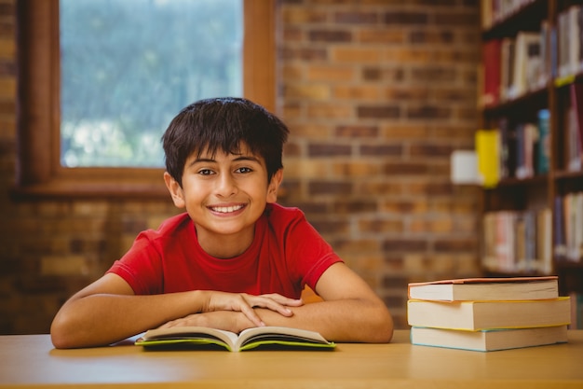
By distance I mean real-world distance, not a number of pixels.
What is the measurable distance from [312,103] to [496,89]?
93cm

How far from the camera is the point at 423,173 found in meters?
3.77

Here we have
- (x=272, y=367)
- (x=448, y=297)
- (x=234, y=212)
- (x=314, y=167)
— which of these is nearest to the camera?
(x=272, y=367)

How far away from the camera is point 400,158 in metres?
3.76

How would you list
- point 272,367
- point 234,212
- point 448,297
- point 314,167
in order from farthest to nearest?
point 314,167 → point 234,212 → point 448,297 → point 272,367

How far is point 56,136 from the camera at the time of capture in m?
3.66

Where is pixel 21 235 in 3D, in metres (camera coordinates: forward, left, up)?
(3.55, 1.31, -0.20)

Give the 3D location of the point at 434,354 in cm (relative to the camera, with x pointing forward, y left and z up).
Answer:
(118, -23, -26)

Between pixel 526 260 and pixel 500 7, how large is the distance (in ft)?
4.13

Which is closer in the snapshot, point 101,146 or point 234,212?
point 234,212

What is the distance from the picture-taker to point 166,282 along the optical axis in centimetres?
168

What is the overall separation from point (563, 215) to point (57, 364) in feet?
7.99

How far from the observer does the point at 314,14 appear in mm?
3725

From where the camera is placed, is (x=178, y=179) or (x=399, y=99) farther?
(x=399, y=99)

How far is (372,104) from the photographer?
3.74 m

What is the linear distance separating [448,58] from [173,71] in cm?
143

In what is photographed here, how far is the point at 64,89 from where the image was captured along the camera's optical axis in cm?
370

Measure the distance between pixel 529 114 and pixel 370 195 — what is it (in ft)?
3.00

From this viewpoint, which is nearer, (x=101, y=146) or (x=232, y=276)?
(x=232, y=276)

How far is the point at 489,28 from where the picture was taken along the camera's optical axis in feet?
12.1

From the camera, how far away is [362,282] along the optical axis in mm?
1542

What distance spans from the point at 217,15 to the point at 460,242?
1.73 m

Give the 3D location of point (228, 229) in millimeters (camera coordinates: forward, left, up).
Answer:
(1634, 141, -79)
